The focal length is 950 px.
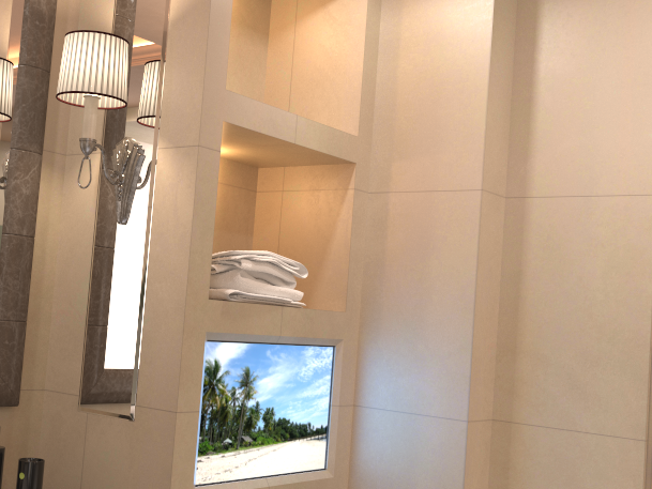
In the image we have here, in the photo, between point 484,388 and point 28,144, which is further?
point 484,388

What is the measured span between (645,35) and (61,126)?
1.59m

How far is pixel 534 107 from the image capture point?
2.78m

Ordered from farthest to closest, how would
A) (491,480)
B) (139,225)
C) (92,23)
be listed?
(491,480) > (92,23) > (139,225)

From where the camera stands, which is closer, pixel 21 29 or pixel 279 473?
pixel 21 29

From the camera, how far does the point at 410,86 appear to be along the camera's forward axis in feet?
9.35

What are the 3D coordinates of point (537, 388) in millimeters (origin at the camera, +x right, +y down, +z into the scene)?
(586, 401, 2681)

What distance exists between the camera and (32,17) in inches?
95.3

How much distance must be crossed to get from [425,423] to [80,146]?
4.01 ft

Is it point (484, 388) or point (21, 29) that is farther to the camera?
point (484, 388)

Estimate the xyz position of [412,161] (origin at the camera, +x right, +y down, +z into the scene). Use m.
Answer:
(0.25, -0.25, 2.82)

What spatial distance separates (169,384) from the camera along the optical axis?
2.24 m

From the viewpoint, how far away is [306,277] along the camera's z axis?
9.50ft

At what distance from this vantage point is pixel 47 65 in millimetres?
2455

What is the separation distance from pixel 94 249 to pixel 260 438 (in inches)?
26.1

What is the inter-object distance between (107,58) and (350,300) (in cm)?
103

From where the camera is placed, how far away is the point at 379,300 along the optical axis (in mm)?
2829

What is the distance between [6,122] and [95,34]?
351mm

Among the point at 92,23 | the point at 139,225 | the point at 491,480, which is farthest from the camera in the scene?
the point at 491,480

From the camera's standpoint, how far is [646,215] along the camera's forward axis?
2.57 metres

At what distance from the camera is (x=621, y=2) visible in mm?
2669

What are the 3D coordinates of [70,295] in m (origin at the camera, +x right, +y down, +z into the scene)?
(-0.68, 0.14, 2.49)

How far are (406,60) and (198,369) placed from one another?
3.84 feet
